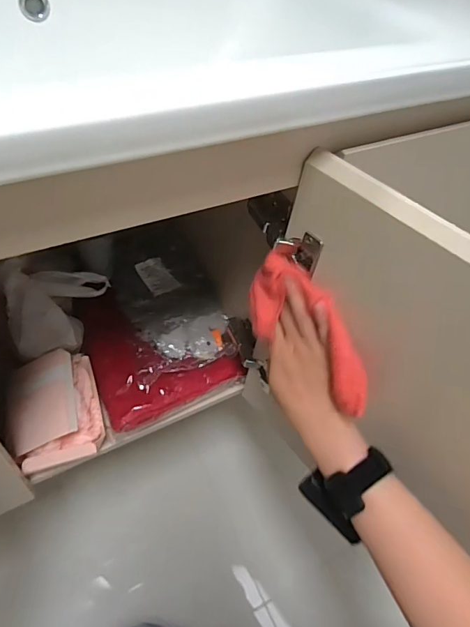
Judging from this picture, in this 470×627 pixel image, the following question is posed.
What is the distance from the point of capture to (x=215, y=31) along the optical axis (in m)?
0.488

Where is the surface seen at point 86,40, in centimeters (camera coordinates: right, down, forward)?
(-17.5, -32.2, 45.5)

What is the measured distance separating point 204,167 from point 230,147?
1.02 inches

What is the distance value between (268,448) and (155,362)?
405 millimetres

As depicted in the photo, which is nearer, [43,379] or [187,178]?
[187,178]

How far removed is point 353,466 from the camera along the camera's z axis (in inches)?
15.45

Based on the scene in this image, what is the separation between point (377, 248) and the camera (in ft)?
1.969

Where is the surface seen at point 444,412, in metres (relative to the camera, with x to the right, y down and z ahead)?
(0.247, 0.114, 0.522)

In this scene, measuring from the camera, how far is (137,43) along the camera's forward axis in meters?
0.477

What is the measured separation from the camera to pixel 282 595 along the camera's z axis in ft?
2.627

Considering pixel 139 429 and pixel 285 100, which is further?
pixel 139 429

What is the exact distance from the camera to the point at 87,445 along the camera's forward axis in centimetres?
52.4

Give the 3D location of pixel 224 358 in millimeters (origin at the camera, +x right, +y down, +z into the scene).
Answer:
(-16, 61, 607)

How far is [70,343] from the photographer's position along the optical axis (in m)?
0.560

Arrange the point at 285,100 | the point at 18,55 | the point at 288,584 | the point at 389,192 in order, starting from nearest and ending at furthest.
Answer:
the point at 285,100, the point at 389,192, the point at 18,55, the point at 288,584

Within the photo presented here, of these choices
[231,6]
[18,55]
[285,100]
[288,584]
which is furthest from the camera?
[288,584]

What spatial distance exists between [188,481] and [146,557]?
149mm

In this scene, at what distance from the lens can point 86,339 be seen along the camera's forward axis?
0.621m

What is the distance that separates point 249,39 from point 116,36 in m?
0.162

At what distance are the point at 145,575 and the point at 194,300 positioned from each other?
54.7 cm

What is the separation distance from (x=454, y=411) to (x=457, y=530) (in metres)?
0.123

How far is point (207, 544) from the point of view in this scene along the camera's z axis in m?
0.846

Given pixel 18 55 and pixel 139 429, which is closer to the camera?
pixel 18 55
